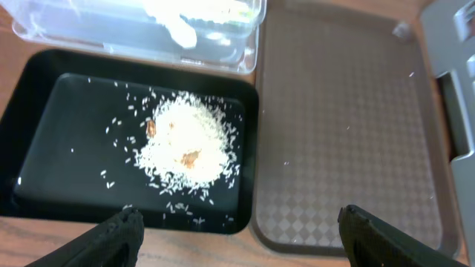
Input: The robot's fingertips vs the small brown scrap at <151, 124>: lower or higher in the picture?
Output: Lower
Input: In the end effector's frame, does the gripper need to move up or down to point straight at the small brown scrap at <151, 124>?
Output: Down
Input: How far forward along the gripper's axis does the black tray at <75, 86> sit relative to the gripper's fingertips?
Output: Roughly 232 millimeters
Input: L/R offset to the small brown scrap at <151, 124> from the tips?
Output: 113 millimeters to the left
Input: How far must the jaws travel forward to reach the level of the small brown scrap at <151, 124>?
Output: Roughly 211 millimeters
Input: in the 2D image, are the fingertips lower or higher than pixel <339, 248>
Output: Higher
